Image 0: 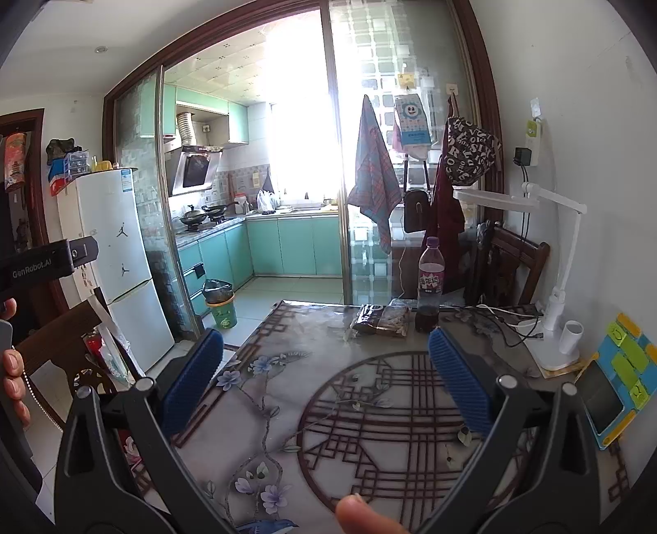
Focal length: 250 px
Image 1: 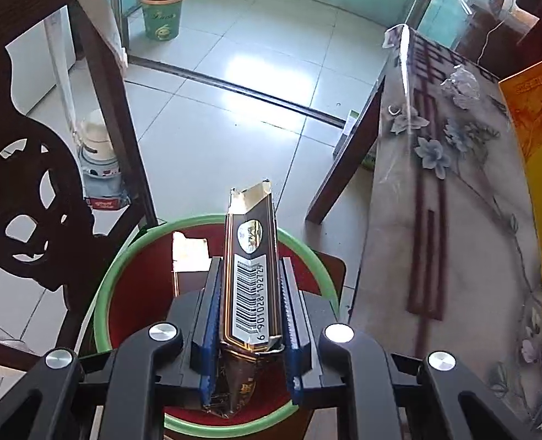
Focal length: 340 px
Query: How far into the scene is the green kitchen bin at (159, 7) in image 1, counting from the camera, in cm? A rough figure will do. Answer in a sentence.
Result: It's 139 cm away.
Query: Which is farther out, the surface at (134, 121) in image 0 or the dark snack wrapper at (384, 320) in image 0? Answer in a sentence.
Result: The more distant is the surface at (134, 121) in image 0.
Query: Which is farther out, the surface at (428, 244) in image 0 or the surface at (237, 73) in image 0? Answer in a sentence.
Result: The surface at (237, 73) in image 0 is the more distant one.
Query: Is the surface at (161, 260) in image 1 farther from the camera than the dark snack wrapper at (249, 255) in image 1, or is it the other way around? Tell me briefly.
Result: Looks like the surface at (161, 260) in image 1.
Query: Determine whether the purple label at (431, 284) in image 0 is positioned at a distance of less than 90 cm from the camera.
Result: Yes.
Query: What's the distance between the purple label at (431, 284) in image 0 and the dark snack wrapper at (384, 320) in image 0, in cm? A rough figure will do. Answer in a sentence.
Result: It comes to 16 cm.
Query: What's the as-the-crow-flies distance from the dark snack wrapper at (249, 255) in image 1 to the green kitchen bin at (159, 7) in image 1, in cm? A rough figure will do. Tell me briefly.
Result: Roughly 176 cm.
